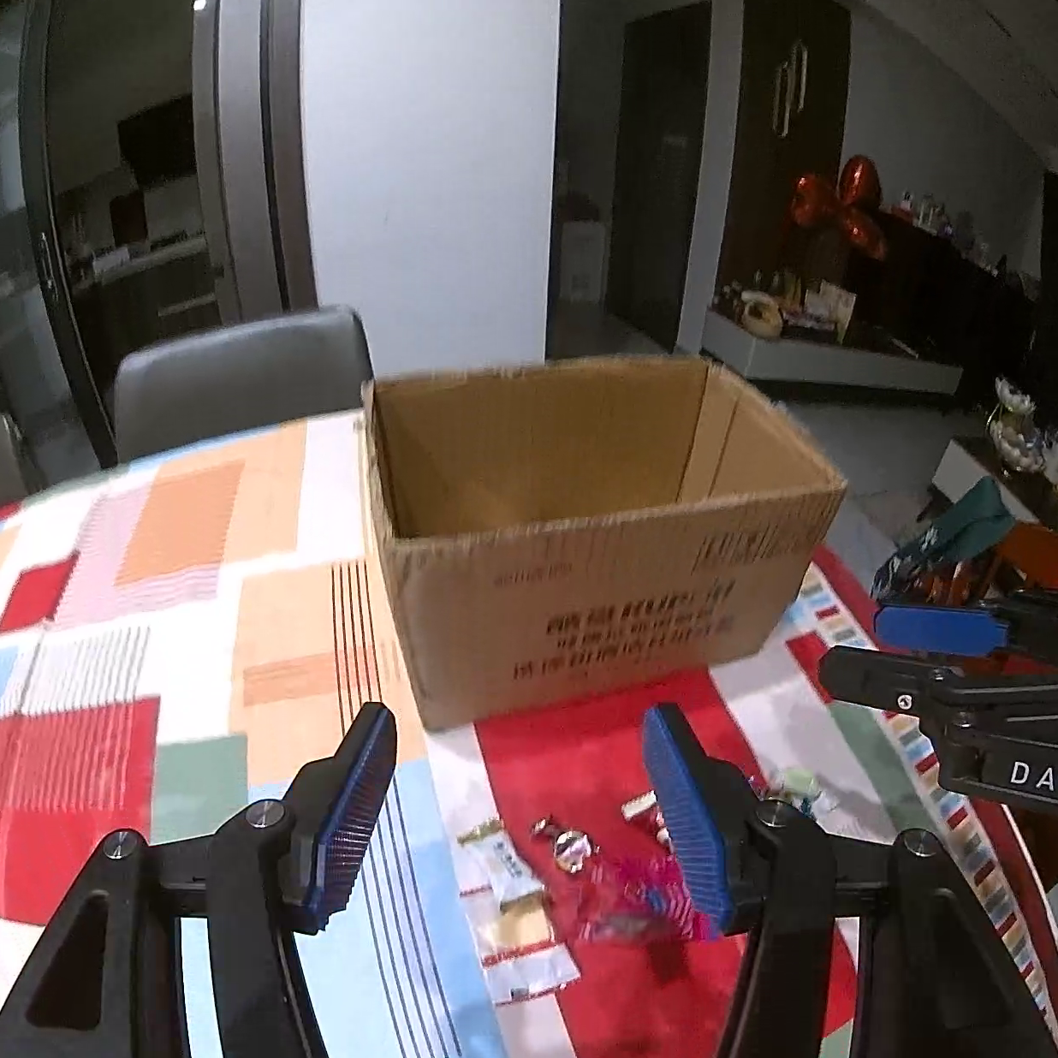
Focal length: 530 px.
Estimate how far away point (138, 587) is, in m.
0.372
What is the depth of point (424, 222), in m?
1.036
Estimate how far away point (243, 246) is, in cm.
106.6
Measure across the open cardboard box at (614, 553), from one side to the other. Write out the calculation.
Real size ≈ 20.5 cm
Edge pixels: (594, 357), (628, 685)
Apparent size = √((628 − 594)² + (685 − 357)²) = 330 px
